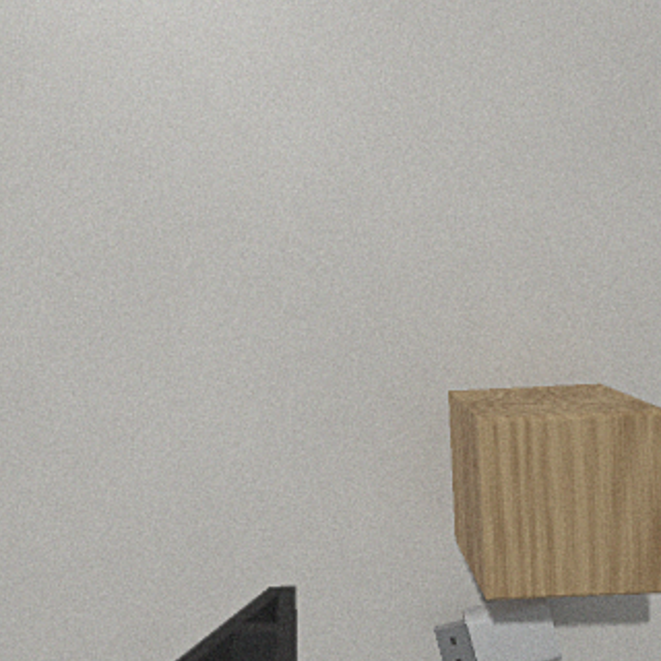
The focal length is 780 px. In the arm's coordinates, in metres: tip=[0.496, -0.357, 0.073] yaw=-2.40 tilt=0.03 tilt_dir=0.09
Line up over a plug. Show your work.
Plug: pixel (500, 635)
Where the gripper would land: (420, 433)
Error right in the image ≈ 0.021 m
Error up in the image ≈ -0.053 m
Image right, in the arm's axes = (cos(yaw), sin(yaw)) = (cos(-2.40), sin(-2.40)) = (-0.737, -0.675)
Image up, in the arm's axes = (-sin(yaw), cos(yaw)) = (0.675, -0.737)
Move = error right × image right + error up × image up = 0.021 × (-0.737, -0.675) + (-0.053) × (0.675, -0.737) = (-0.051, 0.025) m
Goal = tip + move = (0.496, -0.357) + (-0.051, 0.025) = (0.445, -0.332) m
Length of the move = √((-0.051)² + 0.025²) = 0.057 m
Lined up already (within 0.02 m)? 0.057 ≥ 0.02, so no
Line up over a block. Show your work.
Block: pixel (560, 492)
Where the gripper would land: (420, 433)
Error right in the image ≈ 0.026 m
Error up in the image ≈ -0.005 m
Image right, in the arm's axes = (cos(yaw), sin(yaw)) = (cos(-2.40), sin(-2.40)) = (-0.737, -0.675)
Image up, in the arm's axes = (-sin(yaw), cos(yaw)) = (0.675, -0.737)
Move = error right × image right + error up × image up = 0.026 × (-0.737, -0.675) + (-0.005) × (0.675, -0.737) = (-0.023, -0.014) m
Goal = tip + move = (0.496, -0.357) + (-0.023, -0.014) = (0.473, -0.371) m
Length of the move = √((-0.023)² + (-0.014)²) = 0.027 m
Lined up already (within 0.02 m)? 0.027 ≥ 0.02, so no
